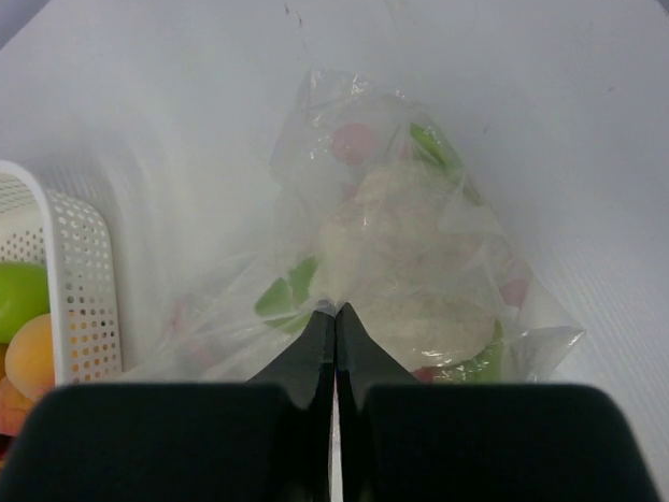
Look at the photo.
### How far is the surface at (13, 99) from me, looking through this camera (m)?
Close to 0.496 meters.

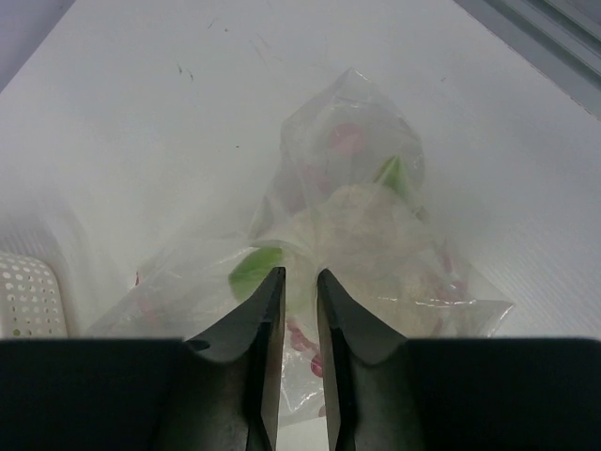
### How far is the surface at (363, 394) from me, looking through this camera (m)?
Close to 0.050 meters.

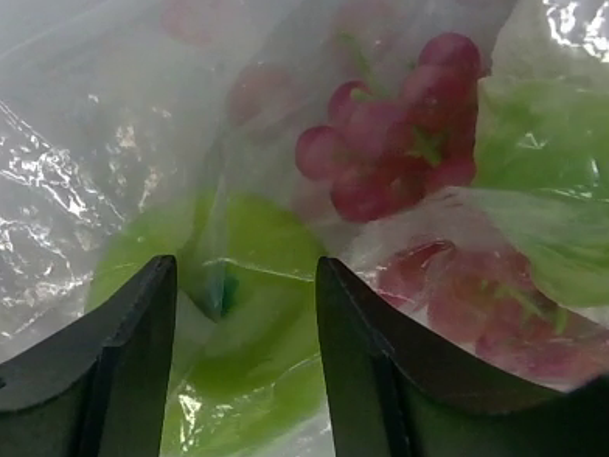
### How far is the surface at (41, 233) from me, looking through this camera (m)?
Close to 0.221 meters.

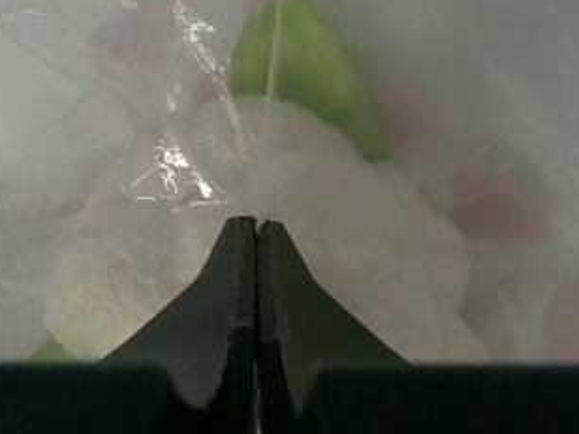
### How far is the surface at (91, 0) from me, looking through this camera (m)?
Close to 0.247 meters.

